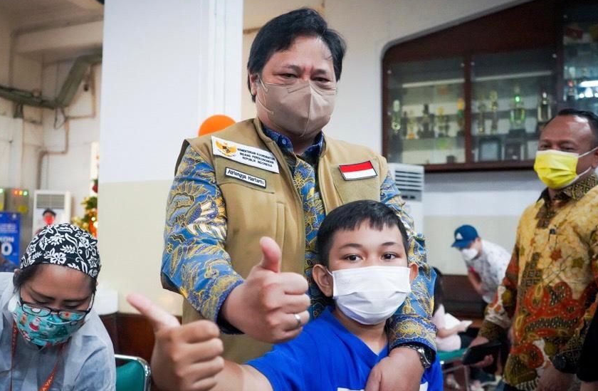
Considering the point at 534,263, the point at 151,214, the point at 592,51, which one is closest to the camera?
the point at 534,263

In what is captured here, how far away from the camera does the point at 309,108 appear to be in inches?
45.6

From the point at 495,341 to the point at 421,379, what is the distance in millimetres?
1253

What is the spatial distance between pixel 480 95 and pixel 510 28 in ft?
2.03

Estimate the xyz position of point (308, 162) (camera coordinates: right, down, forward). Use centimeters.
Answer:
(2, -8, 123)

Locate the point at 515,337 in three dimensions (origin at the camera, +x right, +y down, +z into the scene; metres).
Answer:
(0.81, 0.53, 1.94)

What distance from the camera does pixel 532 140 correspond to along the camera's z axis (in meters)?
4.60

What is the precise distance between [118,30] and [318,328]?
2.63 metres

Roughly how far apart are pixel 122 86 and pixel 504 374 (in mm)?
2537

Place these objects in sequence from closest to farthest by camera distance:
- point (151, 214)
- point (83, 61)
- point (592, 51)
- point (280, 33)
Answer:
point (280, 33) < point (151, 214) < point (592, 51) < point (83, 61)

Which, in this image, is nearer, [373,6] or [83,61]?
[373,6]

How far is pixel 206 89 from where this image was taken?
2.92 metres

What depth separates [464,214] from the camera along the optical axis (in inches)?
190

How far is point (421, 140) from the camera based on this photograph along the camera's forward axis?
16.3 ft

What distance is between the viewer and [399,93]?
505 centimetres

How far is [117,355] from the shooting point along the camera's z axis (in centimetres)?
184

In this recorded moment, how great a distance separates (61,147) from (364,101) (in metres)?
4.78

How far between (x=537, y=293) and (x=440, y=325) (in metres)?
2.05

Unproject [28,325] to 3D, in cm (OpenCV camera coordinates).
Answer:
(-75, 36, 141)

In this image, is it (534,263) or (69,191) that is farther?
(69,191)

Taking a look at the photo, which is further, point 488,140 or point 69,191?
point 69,191

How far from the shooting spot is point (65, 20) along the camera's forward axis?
659cm

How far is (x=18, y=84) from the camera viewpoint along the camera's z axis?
706 centimetres
